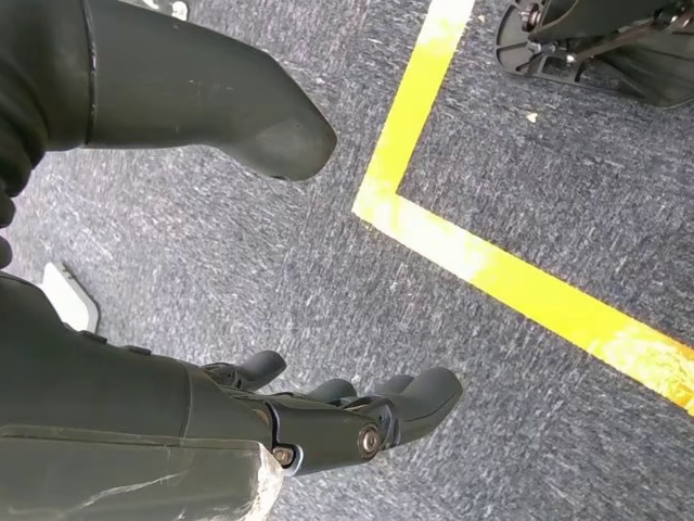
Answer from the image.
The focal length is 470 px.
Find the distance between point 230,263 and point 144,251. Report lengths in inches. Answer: 13.1 in
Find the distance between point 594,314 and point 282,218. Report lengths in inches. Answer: 21.0 in
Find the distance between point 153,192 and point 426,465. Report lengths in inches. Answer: 33.9 in
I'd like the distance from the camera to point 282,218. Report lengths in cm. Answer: 86.7 cm
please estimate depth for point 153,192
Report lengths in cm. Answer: 111.8 cm
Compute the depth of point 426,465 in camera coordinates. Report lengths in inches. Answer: 28.7 in
